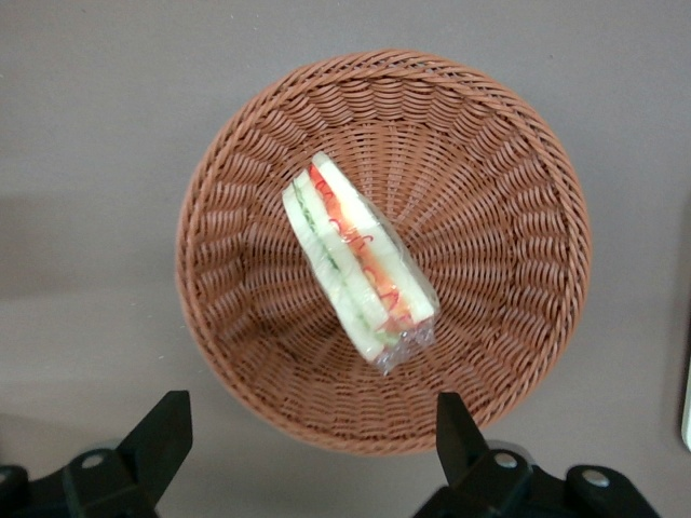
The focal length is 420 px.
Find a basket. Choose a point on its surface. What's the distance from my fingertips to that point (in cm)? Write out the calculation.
Where the fingertips would meet: at (317, 398), depth ≈ 16.3 cm
Basket: at (507, 271), depth ≈ 33.7 cm
Forward = object depth − fingertip depth = 33.7 − 16.3 = 17.4 cm
Right of the fingertips ≈ 14.1 cm
Down from the fingertips ≈ -4.7 cm
Straight-line distance = √(forward² + right² + down²) = √(17.4² + 14.1² + (-4.7)²) = 22.9 cm
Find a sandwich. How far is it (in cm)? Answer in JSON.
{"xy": [356, 260], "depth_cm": 24.1}
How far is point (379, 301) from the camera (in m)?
0.228
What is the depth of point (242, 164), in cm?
29.6
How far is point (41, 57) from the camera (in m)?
0.319
